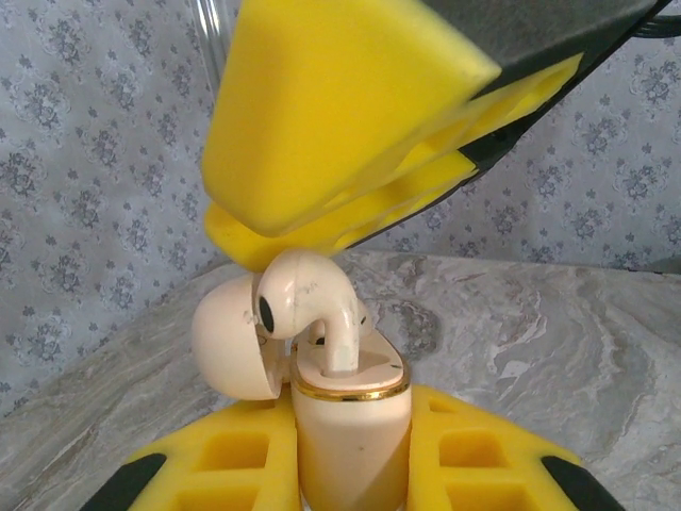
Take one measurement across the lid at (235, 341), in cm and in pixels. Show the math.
Real span ≈ 2.1 cm
Endpoints: (212, 291), (261, 399)
Apparent span = sqrt((261 - 212)^2 + (399 - 291)^2) = 119 px
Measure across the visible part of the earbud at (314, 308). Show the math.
Real span ≈ 2.0 cm
Endpoints: (264, 272), (358, 339)
Apparent span = sqrt((358 - 264)^2 + (339 - 272)^2) = 115 px
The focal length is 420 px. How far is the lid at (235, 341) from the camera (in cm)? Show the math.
Depth = focal length * real span / apparent span = 420 * 2.1 / 119 = 7.4 cm
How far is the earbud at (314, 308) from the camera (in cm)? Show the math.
Depth = focal length * real span / apparent span = 420 * 2.0 / 115 = 7.3 cm
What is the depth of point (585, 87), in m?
0.543
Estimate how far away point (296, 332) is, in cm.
6.9
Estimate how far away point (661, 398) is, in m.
0.371
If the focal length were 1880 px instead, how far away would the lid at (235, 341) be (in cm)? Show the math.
Depth = focal length * real span / apparent span = 1880 * 2.1 / 119 = 33.2 cm
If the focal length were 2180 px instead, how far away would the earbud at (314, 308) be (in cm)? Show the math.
Depth = focal length * real span / apparent span = 2180 * 2.0 / 115 = 37.9 cm
